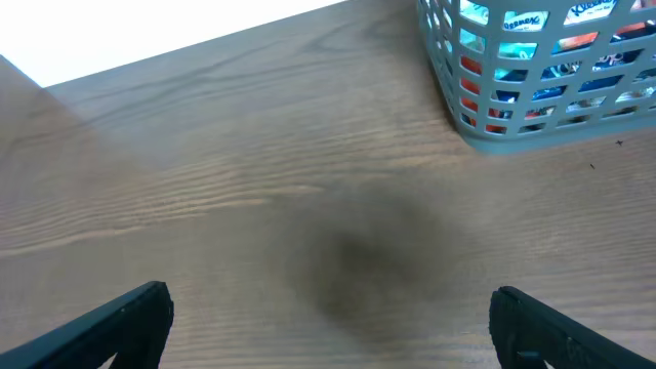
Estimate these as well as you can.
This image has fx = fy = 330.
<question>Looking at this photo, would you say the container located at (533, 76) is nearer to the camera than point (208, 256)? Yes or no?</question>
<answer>yes</answer>
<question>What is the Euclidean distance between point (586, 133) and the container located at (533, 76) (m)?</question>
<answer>0.136</answer>
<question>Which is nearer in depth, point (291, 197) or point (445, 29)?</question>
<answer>point (445, 29)</answer>
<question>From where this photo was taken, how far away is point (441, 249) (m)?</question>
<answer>0.301</answer>
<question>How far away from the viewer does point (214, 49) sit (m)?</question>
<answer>0.558</answer>
